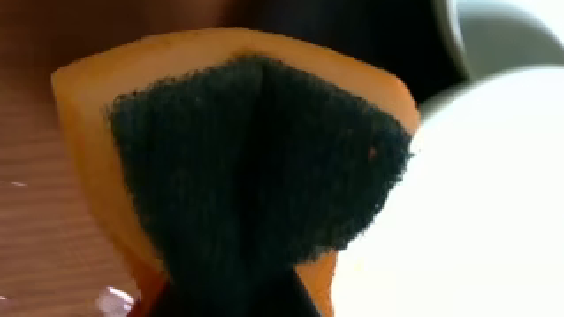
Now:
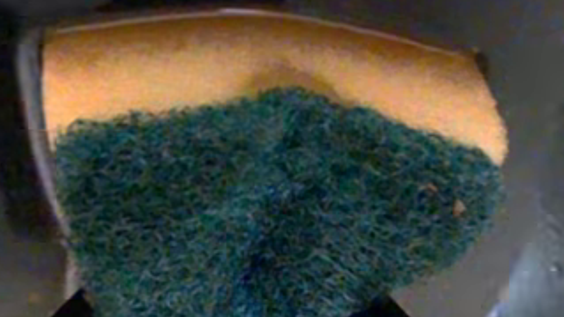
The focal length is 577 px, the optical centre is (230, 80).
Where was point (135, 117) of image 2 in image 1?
moved
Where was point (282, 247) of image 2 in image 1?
moved
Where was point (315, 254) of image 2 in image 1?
moved
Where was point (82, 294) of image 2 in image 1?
on the gripper
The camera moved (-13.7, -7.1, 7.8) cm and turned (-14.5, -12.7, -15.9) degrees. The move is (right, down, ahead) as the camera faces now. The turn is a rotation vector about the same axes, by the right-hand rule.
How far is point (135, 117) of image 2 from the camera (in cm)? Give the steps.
In image 1: it moved, so can't triangulate
Estimated depth ~ 6.3 cm
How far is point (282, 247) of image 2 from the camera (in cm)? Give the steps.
In image 1: it moved, so can't triangulate
Estimated depth ~ 7.2 cm
